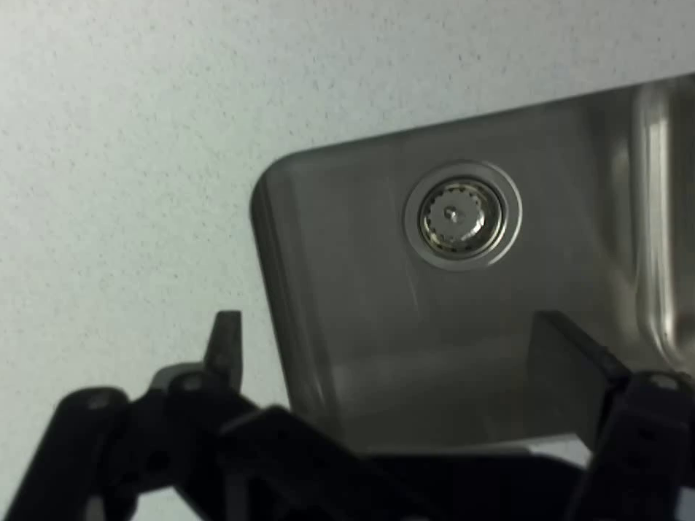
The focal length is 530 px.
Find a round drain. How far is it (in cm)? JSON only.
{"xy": [464, 201], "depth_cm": 55.2}
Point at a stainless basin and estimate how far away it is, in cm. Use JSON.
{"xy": [607, 233], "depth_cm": 54.4}
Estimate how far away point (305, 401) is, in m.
0.522
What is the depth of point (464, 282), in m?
0.564
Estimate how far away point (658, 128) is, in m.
0.502
